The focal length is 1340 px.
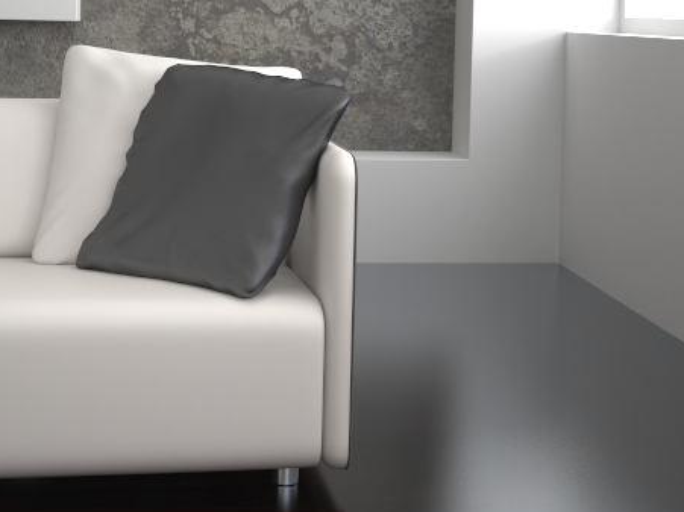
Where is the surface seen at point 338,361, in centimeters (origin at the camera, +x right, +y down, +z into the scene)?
(-1, 19, 256)

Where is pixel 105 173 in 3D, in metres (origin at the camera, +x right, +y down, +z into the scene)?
(-0.52, -0.18, 2.91)

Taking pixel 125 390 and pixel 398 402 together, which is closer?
pixel 125 390

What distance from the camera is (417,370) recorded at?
3.55 metres

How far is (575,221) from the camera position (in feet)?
16.0

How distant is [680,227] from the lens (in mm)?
3929

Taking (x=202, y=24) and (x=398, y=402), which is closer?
(x=398, y=402)

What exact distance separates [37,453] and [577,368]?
5.34 feet

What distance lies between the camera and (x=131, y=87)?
9.70 feet

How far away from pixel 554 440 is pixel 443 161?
2.08m

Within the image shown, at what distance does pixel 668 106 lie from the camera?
399cm

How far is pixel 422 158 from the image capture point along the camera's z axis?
4986 mm

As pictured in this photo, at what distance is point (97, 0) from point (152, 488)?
108 inches

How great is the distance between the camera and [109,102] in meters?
2.95

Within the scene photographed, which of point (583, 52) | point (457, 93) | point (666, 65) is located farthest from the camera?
point (457, 93)

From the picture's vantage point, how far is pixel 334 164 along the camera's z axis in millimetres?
2515

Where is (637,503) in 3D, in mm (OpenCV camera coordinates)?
(566, 468, 2656)

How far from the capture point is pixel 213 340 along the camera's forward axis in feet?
8.22

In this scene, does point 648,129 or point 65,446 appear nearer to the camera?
point 65,446

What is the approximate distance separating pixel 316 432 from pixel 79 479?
49cm

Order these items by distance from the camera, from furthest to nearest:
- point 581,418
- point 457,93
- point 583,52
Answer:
point 457,93 → point 583,52 → point 581,418

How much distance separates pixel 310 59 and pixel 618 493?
2.76 meters

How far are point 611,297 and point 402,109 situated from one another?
3.86 ft
